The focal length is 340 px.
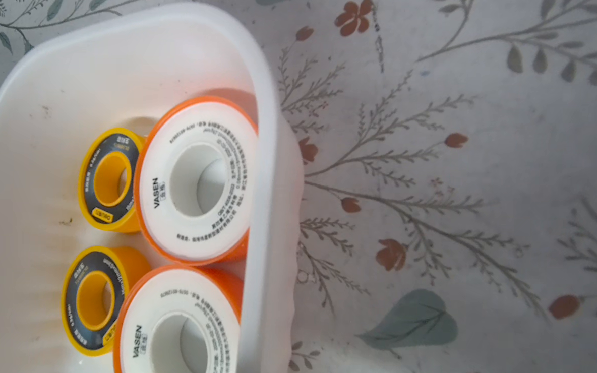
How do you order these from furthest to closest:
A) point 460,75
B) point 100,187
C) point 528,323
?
point 100,187 > point 460,75 > point 528,323

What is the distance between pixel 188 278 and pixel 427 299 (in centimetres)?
9.4

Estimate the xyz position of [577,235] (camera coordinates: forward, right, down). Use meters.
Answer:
(0.129, 0.088, 0.016)

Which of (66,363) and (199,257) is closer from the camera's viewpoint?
(199,257)

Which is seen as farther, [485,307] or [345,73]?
[345,73]

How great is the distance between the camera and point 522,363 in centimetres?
12.6

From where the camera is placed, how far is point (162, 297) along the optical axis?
0.138 meters

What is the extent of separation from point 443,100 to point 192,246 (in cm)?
11.5

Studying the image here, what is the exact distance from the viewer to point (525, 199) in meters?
0.135

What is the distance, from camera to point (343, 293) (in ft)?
0.479

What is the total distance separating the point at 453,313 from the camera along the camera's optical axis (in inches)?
5.26

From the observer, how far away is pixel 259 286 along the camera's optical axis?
8.9 cm

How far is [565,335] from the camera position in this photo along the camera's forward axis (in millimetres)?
124

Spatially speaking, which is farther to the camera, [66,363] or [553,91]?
[66,363]

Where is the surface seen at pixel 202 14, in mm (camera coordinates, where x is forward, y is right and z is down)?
(118, -34, -56)

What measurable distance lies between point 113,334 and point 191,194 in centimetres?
7.8

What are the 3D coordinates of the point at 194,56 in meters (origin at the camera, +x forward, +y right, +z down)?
(0.140, -0.045, -0.051)

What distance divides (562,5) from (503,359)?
4.63 inches

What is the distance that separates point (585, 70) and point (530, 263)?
64 mm

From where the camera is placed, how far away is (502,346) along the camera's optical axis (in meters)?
0.128

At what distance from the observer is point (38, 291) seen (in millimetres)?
166

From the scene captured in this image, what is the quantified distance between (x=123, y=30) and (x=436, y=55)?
12.7cm

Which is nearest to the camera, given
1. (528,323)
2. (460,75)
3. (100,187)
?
(528,323)
